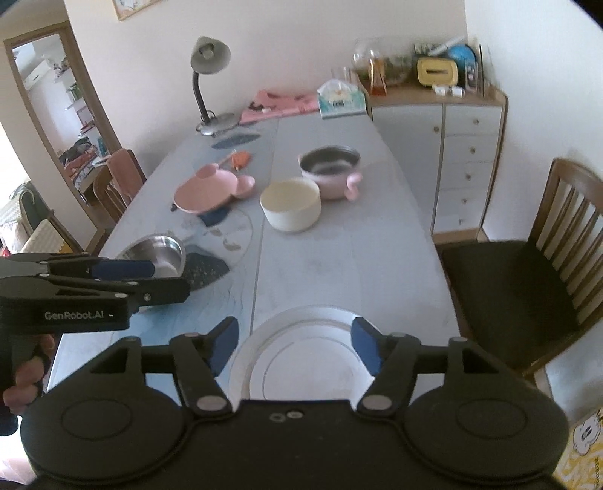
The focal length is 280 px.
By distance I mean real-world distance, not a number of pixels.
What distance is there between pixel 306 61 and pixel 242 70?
0.938ft

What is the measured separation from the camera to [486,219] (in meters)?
1.194

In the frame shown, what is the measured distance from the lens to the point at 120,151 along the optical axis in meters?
1.168

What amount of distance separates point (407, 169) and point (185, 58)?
3.615ft

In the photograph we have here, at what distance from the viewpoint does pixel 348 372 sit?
0.308 metres

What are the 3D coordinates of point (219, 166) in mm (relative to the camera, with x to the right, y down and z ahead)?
(-225, -266, 777)

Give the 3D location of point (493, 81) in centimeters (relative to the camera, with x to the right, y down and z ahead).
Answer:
(83.6, -74.5, 79.5)

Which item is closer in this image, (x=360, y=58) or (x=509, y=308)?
(x=509, y=308)

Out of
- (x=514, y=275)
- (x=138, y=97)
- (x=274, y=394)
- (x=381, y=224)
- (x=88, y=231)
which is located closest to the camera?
(x=274, y=394)

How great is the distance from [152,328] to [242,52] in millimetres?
1147

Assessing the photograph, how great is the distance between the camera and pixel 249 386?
0.313 meters

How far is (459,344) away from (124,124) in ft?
5.374

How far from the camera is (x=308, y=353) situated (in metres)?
0.336

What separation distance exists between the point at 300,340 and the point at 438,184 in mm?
1044

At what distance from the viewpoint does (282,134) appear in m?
0.851

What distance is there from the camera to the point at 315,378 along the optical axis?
312 mm

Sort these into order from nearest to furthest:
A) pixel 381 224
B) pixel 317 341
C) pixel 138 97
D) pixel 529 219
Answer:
1. pixel 317 341
2. pixel 381 224
3. pixel 529 219
4. pixel 138 97

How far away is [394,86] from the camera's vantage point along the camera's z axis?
0.952m

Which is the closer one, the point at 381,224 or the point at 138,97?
the point at 381,224

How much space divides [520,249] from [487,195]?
513 millimetres

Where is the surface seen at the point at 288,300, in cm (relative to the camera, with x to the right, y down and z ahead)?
(-1.2, 6.6, 42.0)

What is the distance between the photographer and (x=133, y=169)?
4.100ft

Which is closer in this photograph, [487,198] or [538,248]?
[538,248]
